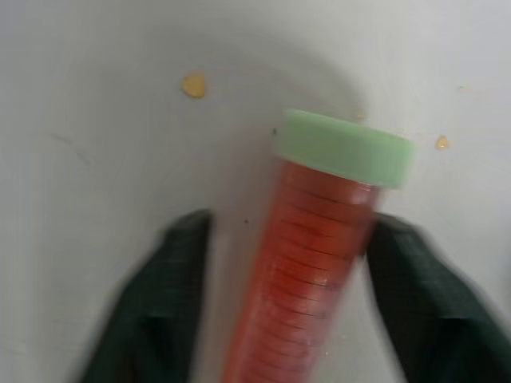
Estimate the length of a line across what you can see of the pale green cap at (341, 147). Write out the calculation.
True size ≈ 1.3 cm
Opposite edges: (334, 175), (349, 122)
Apparent size = sqrt((349 - 334)^2 + (175 - 122)^2) = 55 px
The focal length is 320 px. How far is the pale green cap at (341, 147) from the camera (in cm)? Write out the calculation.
Depth = focal length * true size / apparent size = 320 * 1.3 / 55 = 7.6 cm
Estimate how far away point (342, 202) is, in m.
0.078
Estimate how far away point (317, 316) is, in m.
0.094
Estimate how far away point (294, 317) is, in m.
0.094
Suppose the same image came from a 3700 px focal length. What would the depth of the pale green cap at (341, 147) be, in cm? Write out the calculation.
Depth = focal length * true size / apparent size = 3700 * 1.3 / 55 = 87.5 cm
